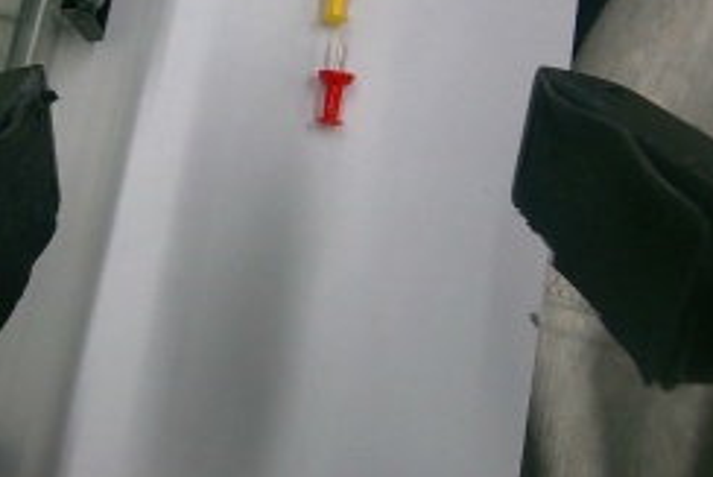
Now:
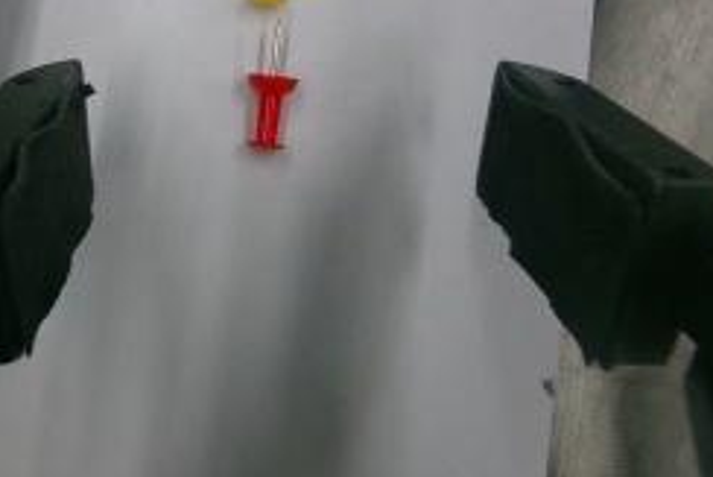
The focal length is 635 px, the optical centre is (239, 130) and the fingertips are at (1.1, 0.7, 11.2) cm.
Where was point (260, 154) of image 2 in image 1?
[324, 129]
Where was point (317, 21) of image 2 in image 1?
[369, 36]
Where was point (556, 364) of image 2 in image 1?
[542, 295]
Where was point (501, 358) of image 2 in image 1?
[498, 292]
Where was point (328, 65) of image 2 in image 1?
[377, 68]
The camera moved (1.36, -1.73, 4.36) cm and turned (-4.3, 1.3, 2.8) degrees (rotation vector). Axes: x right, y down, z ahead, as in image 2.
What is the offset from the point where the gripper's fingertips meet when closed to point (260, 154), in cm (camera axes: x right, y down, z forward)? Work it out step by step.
Match in image 1: (324, 129)
Lens distortion: small
Corrected for the turn = (324, 129) rotated by (4.3, -1.3, -2.8) degrees = (308, 78)
Disparity in y = 78 - 154 = -76 px
Pixels from centre = 78 - 130 = -52 px
Depth = (focal length * move down - pixels from centre * move ahead) / disparity = (635 * (-1.73) - (-52) * 4.36) / (-76) = (-1098.55 - (-226.72)) / (-76) = -871.83 / (-76) = 11.5 cm
Right of the camera = (x - centre x) * depth / focal length = (260 - 239) * 11.5 / 635 = 0.4 cm
Down from the camera = (y - centre y) * depth / focal length = (154 - 130) * 11.5 / 635 = 0.4 cm
Offset = (right, down, depth) - fingertips = (0.4, 0.4, 11.5) - (1.1, 0.7, 11.2) = (-0.7, -0.3, 0.3) cm
Between the fingers? yes
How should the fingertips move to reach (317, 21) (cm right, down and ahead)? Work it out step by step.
Match in image 1: (369, 36)
Lens distortion: small
Corrected for the turn = (369, 36) rotated by (4.3, -1.3, -2.8) degrees = (350, -19)
Disparity in y = -19 - 21 = -40 px
Pixels from centre = -19 - 130 = -149 px
Depth = (focal length * move down - pixels from centre * move ahead) / disparity = (635 * (-1.73) - (-149) * 4.36) / (-40) = (-1098.55 - (-649.64)) / (-40) = -448.91 / (-40) = 11.2 cm
Right of the camera = (x - centre x) * depth / focal length = (317 - 239) * 11.2 / 635 = 1.4 cm
Down from the camera = (y - centre y) * depth / focal length = (21 - 130) * 11.2 / 635 = -1.9 cm
Offset = (right, down, depth) - fingertips = (1.4, -1.9, 11.2) - (1.1, 0.7, 11.2) = (0.3, -2.6, 0.0) cm
Between the fingers? no
